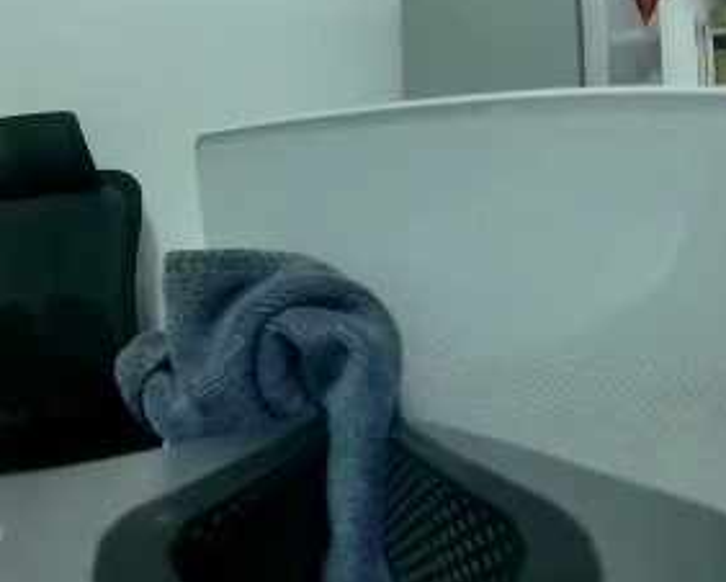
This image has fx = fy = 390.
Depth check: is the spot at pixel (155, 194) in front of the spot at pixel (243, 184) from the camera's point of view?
no
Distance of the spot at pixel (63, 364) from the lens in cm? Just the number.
74.6
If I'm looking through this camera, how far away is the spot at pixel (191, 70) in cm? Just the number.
79.5
